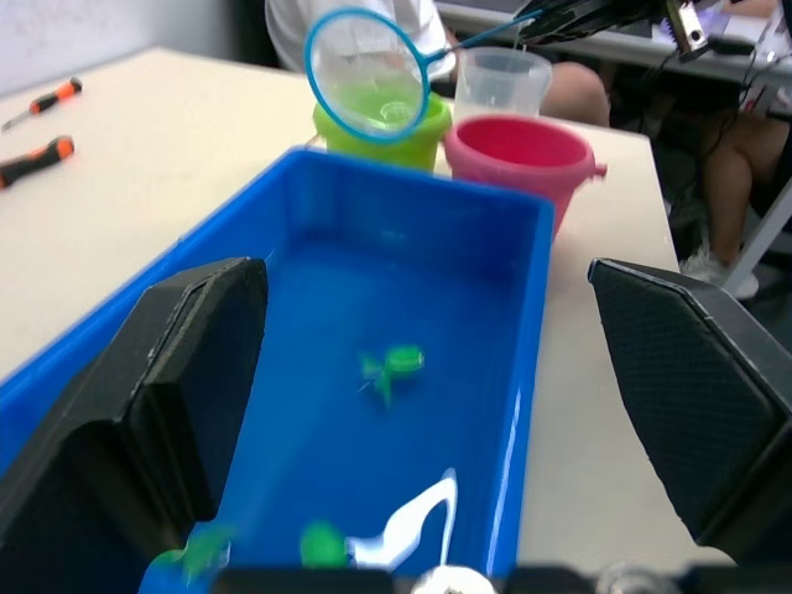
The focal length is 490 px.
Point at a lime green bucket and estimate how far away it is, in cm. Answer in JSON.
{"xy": [425, 147], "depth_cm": 35.3}
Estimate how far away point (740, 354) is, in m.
0.060
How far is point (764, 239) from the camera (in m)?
1.226
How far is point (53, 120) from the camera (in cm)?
55.2
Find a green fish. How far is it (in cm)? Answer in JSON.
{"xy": [402, 359], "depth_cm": 27.0}
